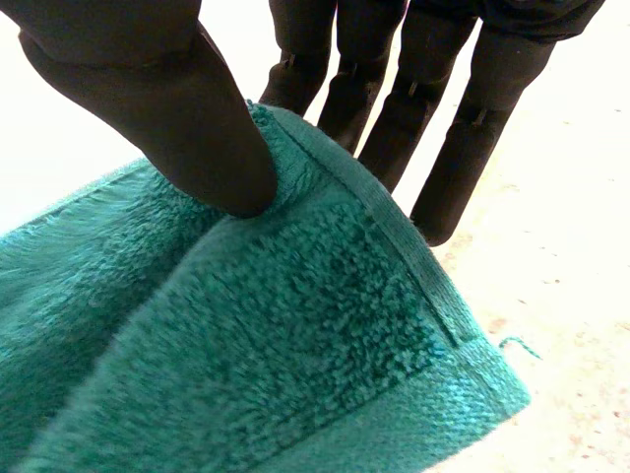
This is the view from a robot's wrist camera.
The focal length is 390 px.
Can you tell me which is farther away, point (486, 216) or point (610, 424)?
point (486, 216)
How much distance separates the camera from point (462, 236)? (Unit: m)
0.712 metres
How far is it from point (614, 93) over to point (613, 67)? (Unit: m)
0.051 metres
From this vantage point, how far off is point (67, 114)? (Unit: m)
0.856 metres
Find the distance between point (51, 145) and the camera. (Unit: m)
0.840 metres
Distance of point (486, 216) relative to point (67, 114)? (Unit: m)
0.906 metres
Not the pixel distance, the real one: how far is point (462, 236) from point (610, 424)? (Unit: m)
0.348 metres
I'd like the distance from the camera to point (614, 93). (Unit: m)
0.673 metres
